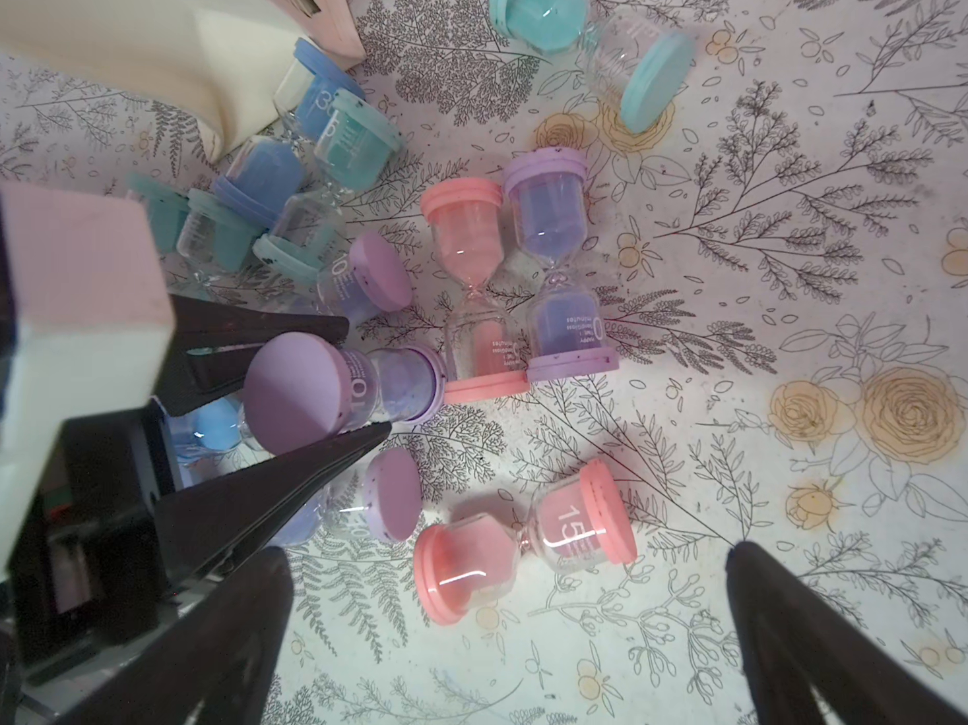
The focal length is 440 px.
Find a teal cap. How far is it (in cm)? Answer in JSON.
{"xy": [661, 72], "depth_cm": 20.1}
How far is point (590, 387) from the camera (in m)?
0.235
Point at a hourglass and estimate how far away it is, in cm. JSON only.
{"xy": [463, 202], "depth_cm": 22.5}
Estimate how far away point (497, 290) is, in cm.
25.5
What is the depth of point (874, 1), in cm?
21.3
